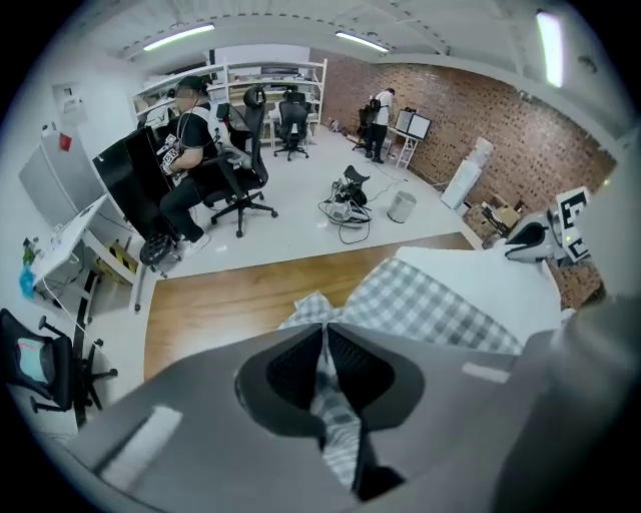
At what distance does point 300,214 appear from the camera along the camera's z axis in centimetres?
152.1

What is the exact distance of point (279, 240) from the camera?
129.1 cm

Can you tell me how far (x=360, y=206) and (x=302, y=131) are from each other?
1838 millimetres

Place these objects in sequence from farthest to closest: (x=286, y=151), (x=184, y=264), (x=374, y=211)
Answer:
(x=286, y=151) > (x=374, y=211) > (x=184, y=264)

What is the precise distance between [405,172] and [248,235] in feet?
10.22

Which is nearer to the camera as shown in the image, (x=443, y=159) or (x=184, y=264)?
(x=184, y=264)

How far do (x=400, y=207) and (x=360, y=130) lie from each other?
2.62m

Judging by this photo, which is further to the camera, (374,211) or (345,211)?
(374,211)

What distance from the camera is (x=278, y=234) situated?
1333mm

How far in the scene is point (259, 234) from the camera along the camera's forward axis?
131.5 cm

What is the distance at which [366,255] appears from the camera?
0.37 meters

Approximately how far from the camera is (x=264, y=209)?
1.41m

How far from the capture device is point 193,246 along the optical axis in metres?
1.11

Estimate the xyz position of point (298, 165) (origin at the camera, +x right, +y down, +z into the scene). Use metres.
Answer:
(-0.373, -1.406, 2.234)

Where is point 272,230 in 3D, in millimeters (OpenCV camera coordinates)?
(-456, -203, 1358)

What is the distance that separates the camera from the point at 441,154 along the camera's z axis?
215.6cm

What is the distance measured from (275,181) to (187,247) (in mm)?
1339

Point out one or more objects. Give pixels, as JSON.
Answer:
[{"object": "checked pillowcase", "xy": [431, 302]}]
